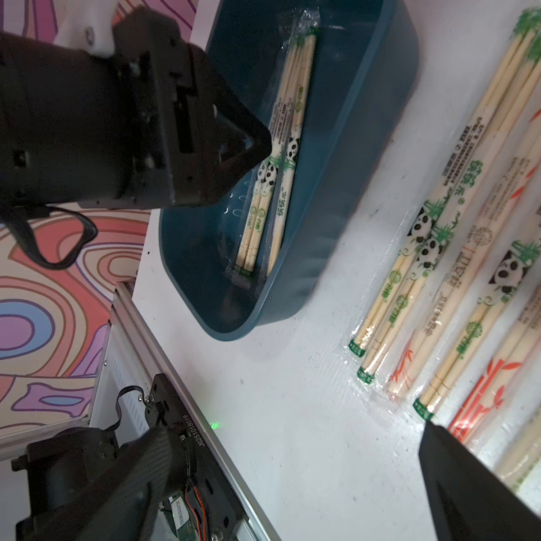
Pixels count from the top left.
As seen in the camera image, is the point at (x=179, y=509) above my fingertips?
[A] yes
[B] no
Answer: [B] no
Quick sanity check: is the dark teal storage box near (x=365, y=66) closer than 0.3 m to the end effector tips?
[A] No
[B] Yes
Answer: [B] Yes
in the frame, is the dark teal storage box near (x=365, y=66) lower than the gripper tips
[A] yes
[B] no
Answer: [B] no
